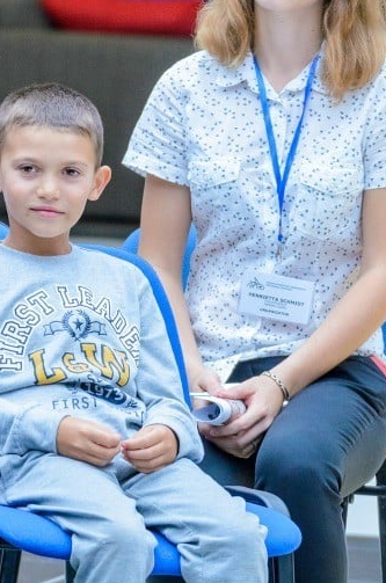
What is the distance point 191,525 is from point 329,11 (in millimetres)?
1055

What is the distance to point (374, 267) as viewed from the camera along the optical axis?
205 inches

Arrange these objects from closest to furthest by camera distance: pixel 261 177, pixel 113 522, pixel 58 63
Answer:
1. pixel 113 522
2. pixel 261 177
3. pixel 58 63

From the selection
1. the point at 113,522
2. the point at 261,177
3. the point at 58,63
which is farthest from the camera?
the point at 58,63

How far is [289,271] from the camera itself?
5261 mm

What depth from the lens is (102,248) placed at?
16.5 ft

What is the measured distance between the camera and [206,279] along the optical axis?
5335 millimetres

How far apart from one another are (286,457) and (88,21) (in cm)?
1281

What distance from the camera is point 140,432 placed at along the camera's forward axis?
15.0ft

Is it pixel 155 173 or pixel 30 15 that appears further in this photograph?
pixel 30 15

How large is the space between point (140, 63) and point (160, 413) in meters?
12.3

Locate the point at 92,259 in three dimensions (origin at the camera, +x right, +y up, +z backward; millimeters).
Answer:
(-121, 39, -4846)

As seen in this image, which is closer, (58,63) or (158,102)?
(158,102)

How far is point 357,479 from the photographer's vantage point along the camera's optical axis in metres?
5.00

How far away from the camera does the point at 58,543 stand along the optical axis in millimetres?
4344

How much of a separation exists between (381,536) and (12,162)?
0.91 m

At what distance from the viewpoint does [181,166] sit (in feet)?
17.5

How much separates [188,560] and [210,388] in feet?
2.25

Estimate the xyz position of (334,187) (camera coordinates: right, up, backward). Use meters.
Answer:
(0.18, 0.13, -5.19)

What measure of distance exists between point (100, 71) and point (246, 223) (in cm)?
1187

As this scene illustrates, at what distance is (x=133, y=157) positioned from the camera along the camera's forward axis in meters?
5.37

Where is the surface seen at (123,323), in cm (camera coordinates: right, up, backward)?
(-8, -4, -476)
